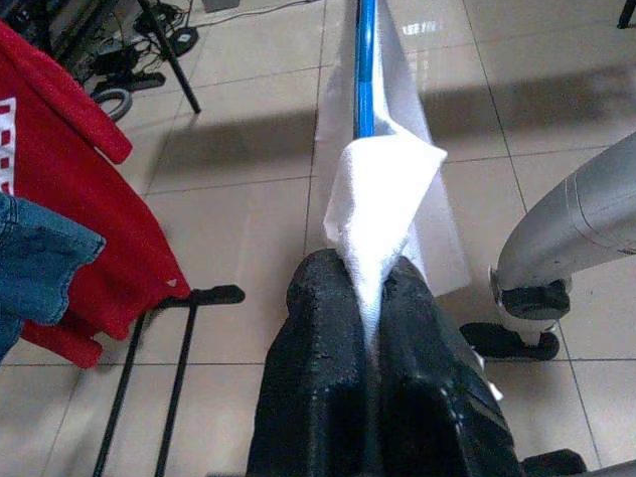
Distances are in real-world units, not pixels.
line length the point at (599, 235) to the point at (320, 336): 45.5 centimetres
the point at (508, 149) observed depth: 112.6 centimetres
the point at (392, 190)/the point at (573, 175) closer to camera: the point at (392, 190)
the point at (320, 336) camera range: 6.4 centimetres
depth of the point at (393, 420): 6.1 centimetres
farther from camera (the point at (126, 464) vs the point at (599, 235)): the point at (126, 464)
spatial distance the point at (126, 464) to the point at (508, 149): 121.7 centimetres
